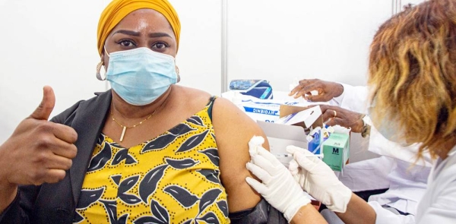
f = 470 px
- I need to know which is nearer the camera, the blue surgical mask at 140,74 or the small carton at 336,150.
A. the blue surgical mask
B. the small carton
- A.
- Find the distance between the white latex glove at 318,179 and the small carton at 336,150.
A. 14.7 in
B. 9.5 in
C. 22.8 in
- B.
